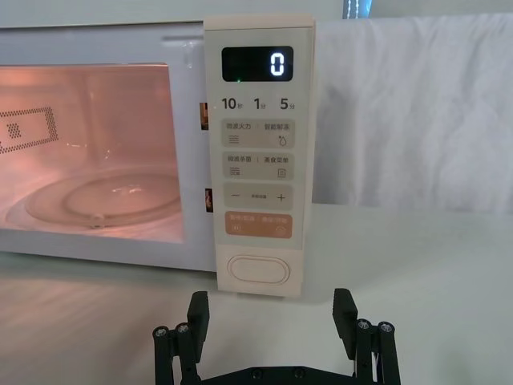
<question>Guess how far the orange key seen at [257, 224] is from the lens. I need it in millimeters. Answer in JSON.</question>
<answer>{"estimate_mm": 275}</answer>
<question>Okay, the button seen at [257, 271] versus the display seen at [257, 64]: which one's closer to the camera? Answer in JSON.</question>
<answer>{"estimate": "display"}</answer>
